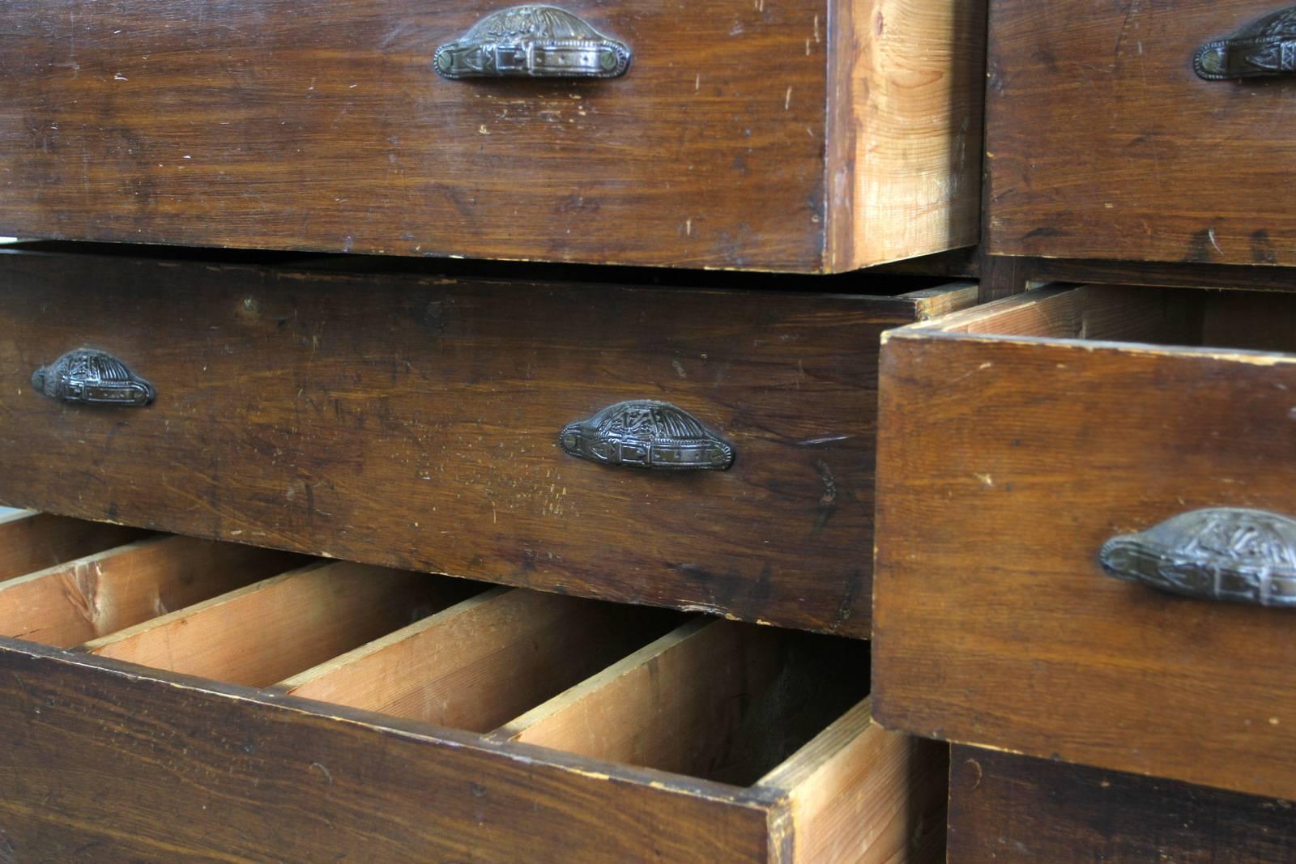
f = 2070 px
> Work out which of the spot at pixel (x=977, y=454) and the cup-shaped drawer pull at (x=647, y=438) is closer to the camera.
The spot at pixel (x=977, y=454)
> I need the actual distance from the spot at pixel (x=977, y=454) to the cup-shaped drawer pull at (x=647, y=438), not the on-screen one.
~23.7 cm
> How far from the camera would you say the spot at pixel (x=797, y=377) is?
~110.2 cm
